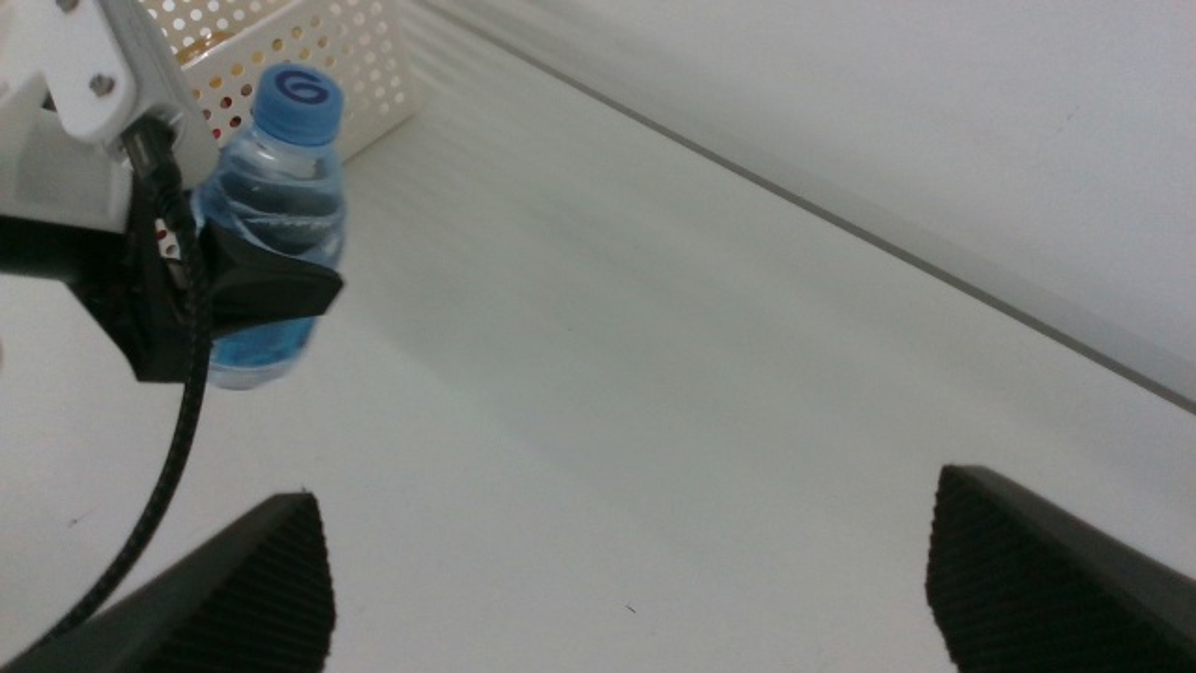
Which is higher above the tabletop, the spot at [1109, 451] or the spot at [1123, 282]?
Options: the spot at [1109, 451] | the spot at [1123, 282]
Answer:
the spot at [1123, 282]
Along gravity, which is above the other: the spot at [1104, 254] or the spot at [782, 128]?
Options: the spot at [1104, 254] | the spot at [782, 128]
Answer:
the spot at [1104, 254]
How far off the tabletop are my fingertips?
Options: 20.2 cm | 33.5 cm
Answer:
33.5 cm
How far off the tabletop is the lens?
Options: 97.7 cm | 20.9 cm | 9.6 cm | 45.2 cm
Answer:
45.2 cm
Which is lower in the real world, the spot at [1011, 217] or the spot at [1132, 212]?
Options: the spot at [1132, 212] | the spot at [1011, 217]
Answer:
the spot at [1011, 217]
